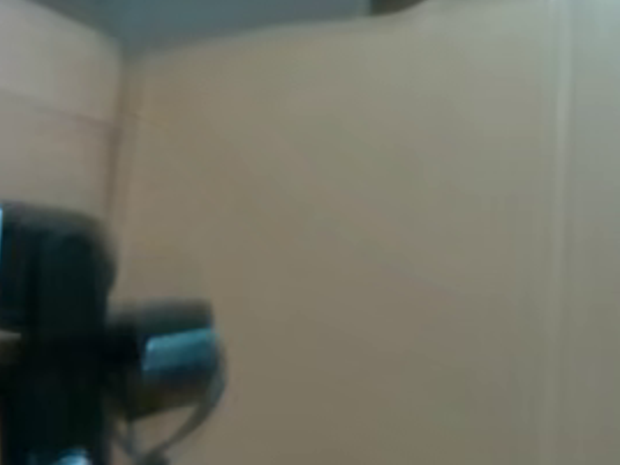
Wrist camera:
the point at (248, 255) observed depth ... 0.95 m
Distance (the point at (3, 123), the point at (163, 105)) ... 0.20 m
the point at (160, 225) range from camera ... 1.05 m
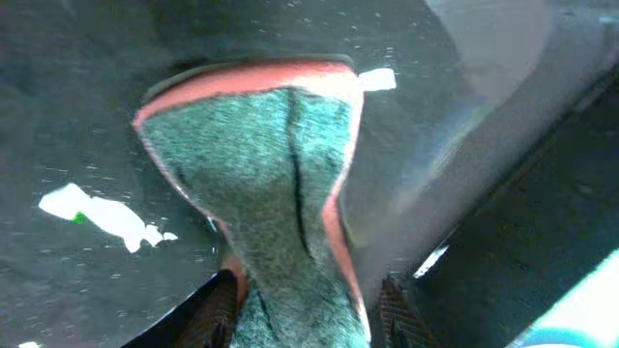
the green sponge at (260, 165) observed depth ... 0.08 m
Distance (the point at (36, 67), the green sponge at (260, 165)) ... 0.06 m
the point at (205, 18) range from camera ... 0.08 m
